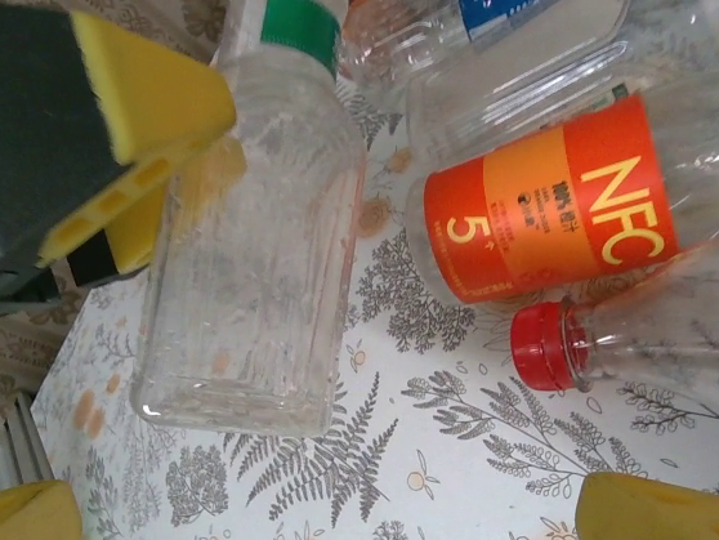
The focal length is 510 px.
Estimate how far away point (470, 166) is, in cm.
18.7
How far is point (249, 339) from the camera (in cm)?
13.5
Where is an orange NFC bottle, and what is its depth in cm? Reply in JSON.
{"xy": [606, 192], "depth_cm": 15.4}
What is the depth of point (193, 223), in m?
0.134
